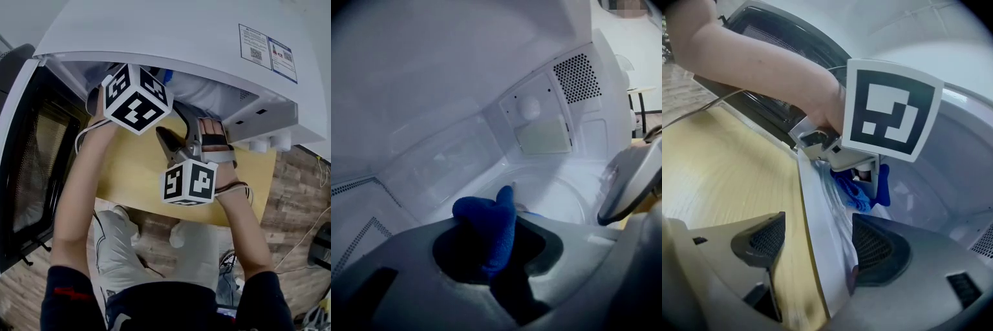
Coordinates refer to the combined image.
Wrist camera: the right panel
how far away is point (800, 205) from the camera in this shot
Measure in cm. Around 14.6cm.
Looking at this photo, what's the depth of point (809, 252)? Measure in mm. Around 97mm.
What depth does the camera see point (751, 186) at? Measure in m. Around 0.103m.
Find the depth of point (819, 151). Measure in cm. Around 14.3cm.
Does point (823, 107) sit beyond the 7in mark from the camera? No.
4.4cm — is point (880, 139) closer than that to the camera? No.
